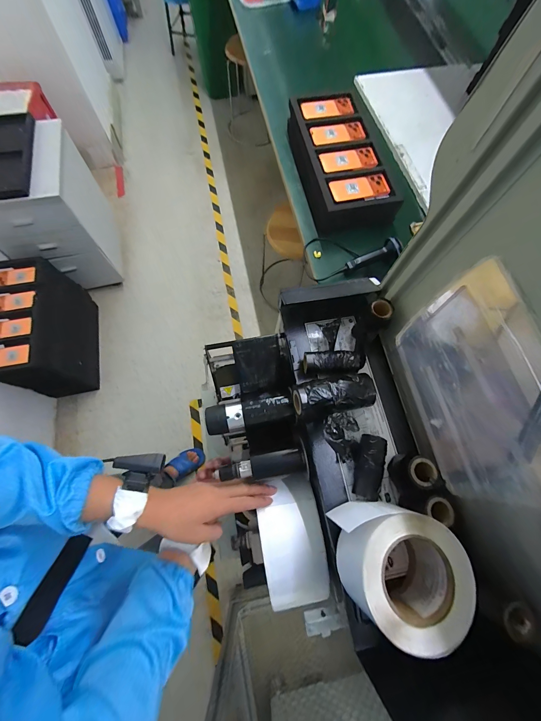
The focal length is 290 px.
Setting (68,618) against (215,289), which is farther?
(215,289)

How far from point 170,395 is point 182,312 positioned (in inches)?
20.10

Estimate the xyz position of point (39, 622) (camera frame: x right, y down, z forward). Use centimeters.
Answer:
(-27.6, 31.5, 34.4)

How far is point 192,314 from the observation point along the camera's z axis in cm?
166.5

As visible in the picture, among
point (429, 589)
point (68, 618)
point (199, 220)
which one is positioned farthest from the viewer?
point (199, 220)

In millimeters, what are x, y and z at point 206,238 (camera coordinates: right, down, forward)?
(-396, -758, 1783)

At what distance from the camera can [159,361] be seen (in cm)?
158.0

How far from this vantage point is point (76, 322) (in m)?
1.242

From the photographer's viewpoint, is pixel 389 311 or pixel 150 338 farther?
pixel 150 338

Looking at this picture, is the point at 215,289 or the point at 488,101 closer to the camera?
the point at 488,101

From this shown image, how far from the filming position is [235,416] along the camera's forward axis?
460mm

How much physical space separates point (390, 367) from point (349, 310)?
0.115 metres

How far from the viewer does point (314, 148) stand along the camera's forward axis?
0.854 meters

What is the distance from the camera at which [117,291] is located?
5.582 ft

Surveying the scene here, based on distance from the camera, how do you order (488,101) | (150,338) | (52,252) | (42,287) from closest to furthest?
(488,101) → (42,287) → (52,252) → (150,338)

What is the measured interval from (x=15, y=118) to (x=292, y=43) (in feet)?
3.929

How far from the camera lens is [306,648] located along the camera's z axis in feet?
3.517

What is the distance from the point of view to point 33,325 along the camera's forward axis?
3.568 ft

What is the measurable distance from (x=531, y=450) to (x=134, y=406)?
1501mm

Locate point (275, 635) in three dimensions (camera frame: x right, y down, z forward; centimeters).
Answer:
(1.8, 107.5, 112.1)

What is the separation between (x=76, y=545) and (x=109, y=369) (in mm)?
1245

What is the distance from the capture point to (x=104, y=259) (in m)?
1.430

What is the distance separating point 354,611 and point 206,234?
6.160ft
